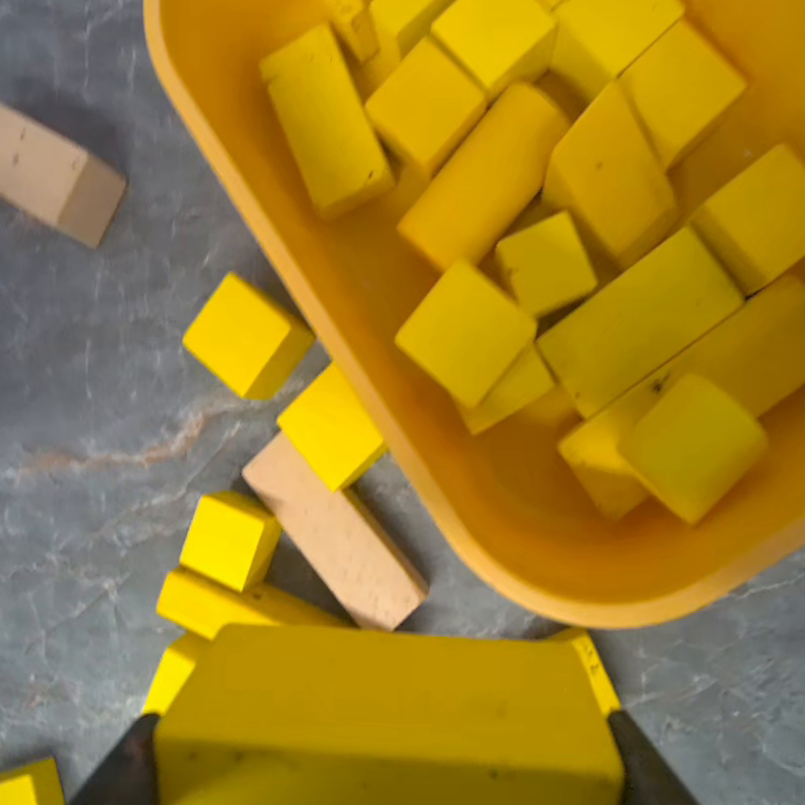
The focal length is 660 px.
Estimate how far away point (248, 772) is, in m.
0.083
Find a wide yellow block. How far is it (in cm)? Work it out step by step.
Position in the image: (468, 332)
Edges: (430, 374), (502, 291)
Size in the image = √((502 − 430)² + (374 − 291)²) = 110 px
Actual size ≈ 2.9 cm
Distance from the camera = focal length × actual size ÷ size in the image = 660 × 2.9 ÷ 110 = 17.4 cm
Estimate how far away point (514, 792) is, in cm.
8.1
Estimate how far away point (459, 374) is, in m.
0.182
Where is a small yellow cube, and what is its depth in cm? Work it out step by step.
Position in the image: (324, 421)
Edges: (304, 391), (366, 470)
Size in the image = √((366 − 304)² + (470 − 391)²) = 100 px
Actual size ≈ 3.3 cm
Distance from the camera = focal length × actual size ÷ size in the image = 660 × 3.3 ÷ 100 = 21.8 cm
